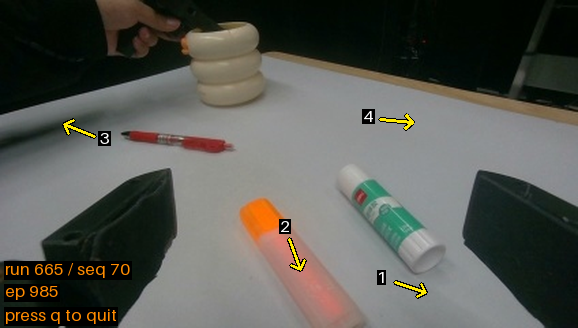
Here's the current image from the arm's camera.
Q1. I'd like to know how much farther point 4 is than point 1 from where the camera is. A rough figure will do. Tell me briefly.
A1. How much farther point 4 is than point 1 from the camera: 18 cm.

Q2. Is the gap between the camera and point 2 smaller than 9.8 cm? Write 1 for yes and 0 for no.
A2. 0

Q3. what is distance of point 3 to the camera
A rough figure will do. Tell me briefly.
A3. The depth of point 3 is 41 cm.

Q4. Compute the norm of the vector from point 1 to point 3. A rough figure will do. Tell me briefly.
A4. The real-world distance between point 1 and point 3 is approximately 48 cm.

